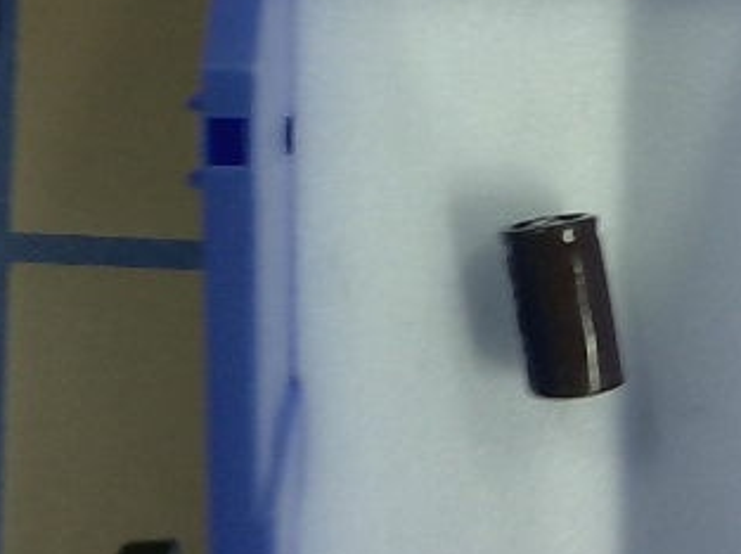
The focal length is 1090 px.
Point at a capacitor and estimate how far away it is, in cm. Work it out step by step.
Position in the image: (564, 311)
Endpoints: (548, 215), (578, 395)
Size in pixels = sqrt((578 - 548)^2 + (395 - 215)^2) = 182 px
Real size ≈ 5.6 cm
Depth = focal length * real size / size in pixels = 1090 * 5.6 / 182 = 33.5 cm
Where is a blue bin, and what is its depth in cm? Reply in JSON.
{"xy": [235, 200], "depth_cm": 24.6}
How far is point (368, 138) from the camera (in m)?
0.355
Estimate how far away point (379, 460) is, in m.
0.358
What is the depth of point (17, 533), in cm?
35.9
